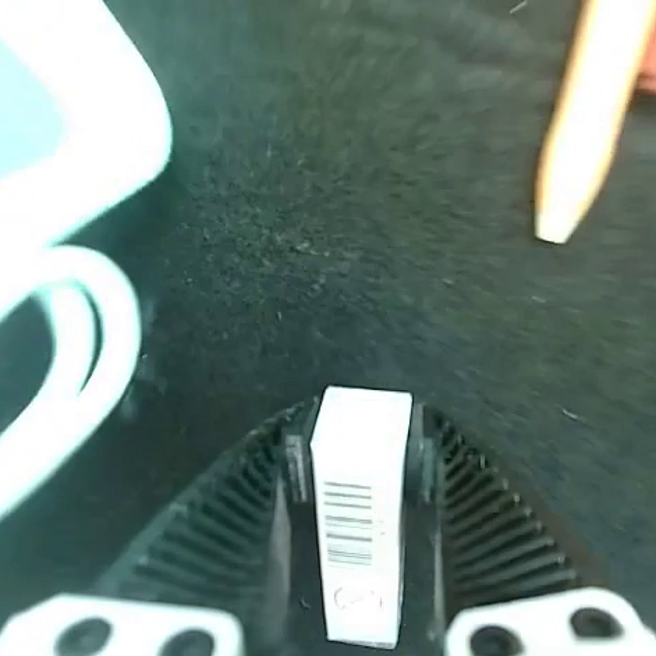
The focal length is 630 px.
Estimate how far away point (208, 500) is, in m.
0.101
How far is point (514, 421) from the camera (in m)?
0.166
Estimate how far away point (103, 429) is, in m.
0.170
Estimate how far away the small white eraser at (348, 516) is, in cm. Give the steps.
Actual size ≈ 1.7 cm
Endpoints: (317, 515), (402, 519)
Apparent size = √((402 − 317)² + (519 − 515)²) = 85 px
Distance from the camera = focal length × actual size ÷ apparent size = 630 × 1.7 ÷ 85 = 12.6 cm
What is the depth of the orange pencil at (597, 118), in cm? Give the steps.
Actual size ≈ 1.5 cm
Endpoints: (557, 106), (622, 126)
Apparent size = √((622 − 557)² + (126 − 106)²) = 68 px
Distance from the camera = focal length × actual size ÷ apparent size = 630 × 1.5 ÷ 68 = 13.9 cm
